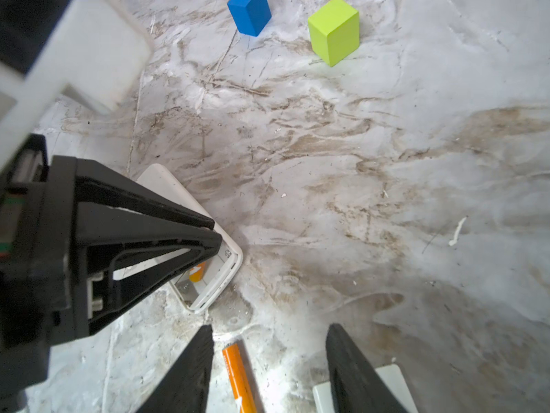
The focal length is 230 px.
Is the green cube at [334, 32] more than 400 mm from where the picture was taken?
No

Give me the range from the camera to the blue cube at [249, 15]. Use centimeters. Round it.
24 cm

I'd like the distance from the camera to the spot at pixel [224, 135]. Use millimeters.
221 mm

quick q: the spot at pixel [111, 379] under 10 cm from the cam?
No

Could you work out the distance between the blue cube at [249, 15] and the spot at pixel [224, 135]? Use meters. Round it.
0.12 m

